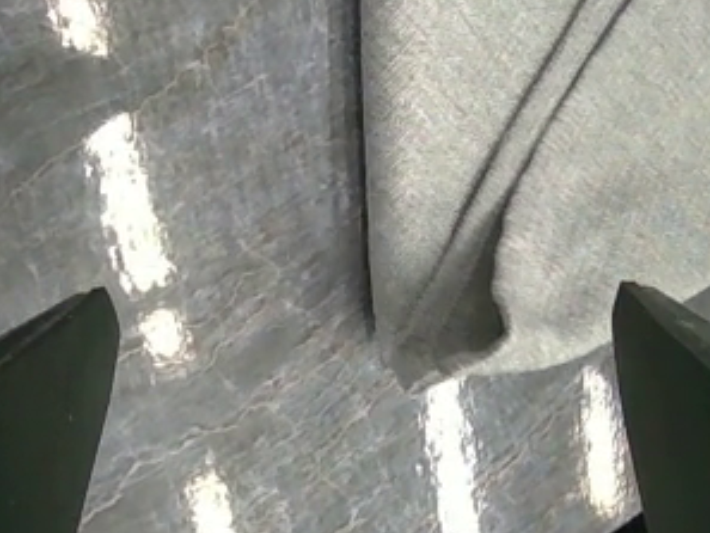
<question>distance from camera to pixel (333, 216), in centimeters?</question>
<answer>24 centimeters</answer>
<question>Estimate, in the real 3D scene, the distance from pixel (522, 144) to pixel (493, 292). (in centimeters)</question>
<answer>4 centimeters</answer>
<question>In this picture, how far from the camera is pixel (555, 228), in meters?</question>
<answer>0.27 meters</answer>
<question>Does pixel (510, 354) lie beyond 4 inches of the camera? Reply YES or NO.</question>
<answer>YES</answer>
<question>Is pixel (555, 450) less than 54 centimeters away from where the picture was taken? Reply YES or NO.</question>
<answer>YES</answer>
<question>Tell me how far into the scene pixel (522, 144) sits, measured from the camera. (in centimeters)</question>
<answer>26 centimeters</answer>
